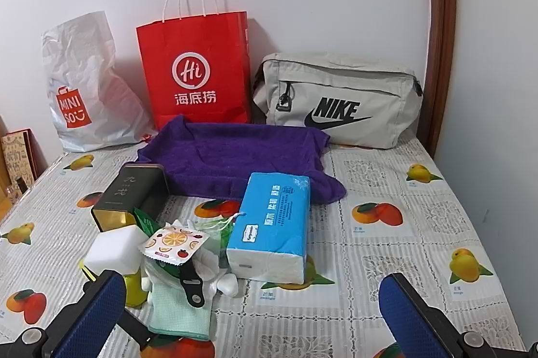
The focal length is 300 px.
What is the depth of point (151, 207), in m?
0.433
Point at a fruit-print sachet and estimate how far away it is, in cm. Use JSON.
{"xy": [174, 243], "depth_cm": 31.9}
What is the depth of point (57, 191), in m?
0.534
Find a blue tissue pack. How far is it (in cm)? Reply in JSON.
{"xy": [273, 225], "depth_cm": 34.7}
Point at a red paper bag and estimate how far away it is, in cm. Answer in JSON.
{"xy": [196, 72], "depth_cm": 60.4}
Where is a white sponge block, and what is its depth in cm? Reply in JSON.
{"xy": [112, 248], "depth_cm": 30.3}
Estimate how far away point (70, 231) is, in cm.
43.6
